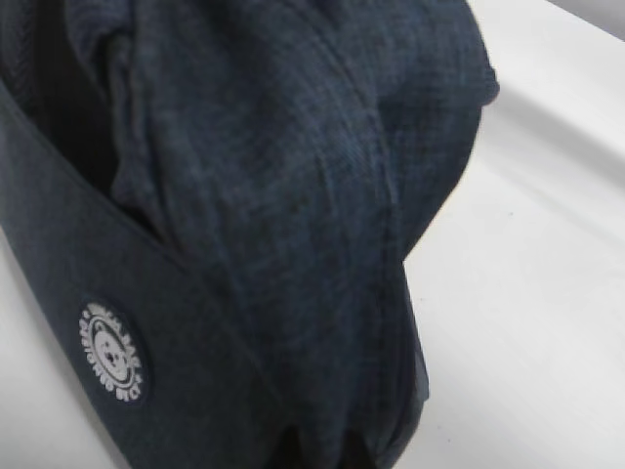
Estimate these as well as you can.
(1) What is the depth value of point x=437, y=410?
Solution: 24.0 centimetres
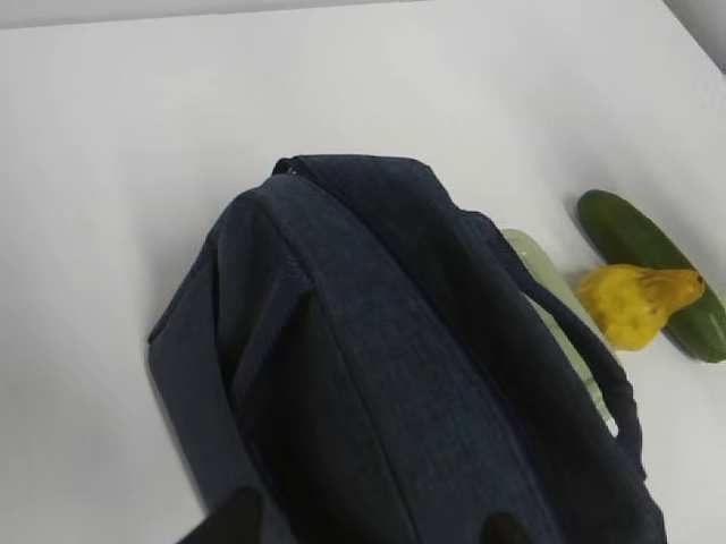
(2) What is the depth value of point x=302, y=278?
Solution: 18.7 centimetres
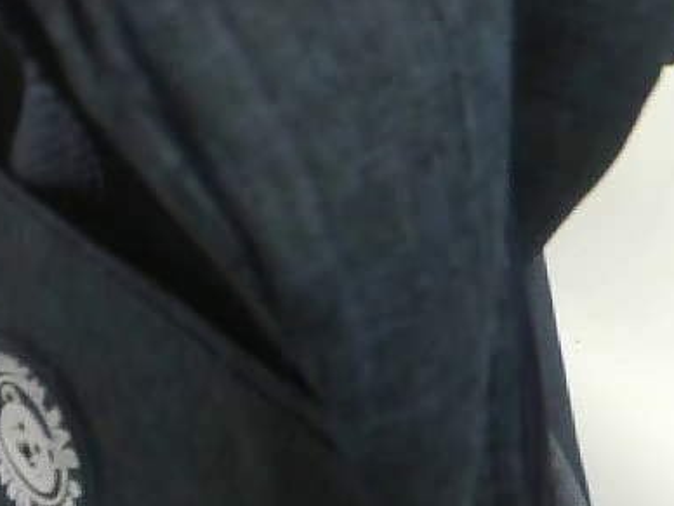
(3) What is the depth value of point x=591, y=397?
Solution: 26.8 centimetres
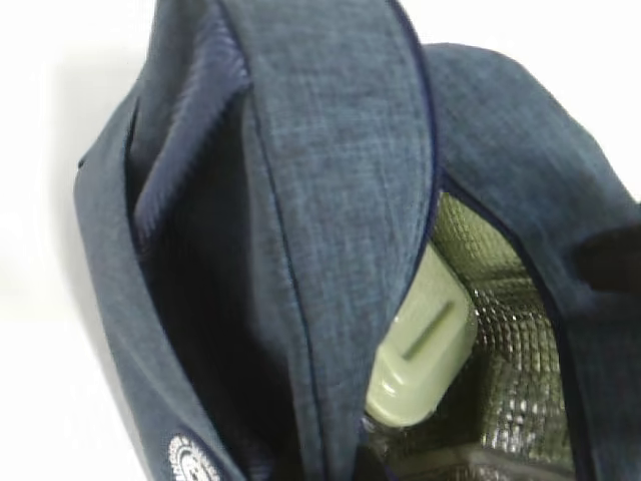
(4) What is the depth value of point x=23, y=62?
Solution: 27.1 centimetres
